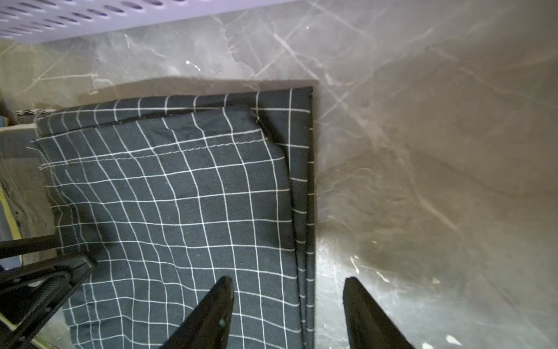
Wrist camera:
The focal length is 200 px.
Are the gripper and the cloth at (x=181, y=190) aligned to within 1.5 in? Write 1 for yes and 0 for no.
0
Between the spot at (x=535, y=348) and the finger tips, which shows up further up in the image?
The finger tips are further up in the image.
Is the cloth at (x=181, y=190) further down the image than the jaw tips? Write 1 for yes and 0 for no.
0.
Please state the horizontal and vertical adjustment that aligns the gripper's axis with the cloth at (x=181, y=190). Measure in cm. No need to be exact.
The in-plane displacement from the gripper axis to the cloth at (x=181, y=190) amounts to 7 cm to the left and 2 cm up.
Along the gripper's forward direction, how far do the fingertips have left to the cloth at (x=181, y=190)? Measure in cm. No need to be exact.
In the gripper's forward direction, the gap from the tips to the cloth at (x=181, y=190) measures 5 cm.
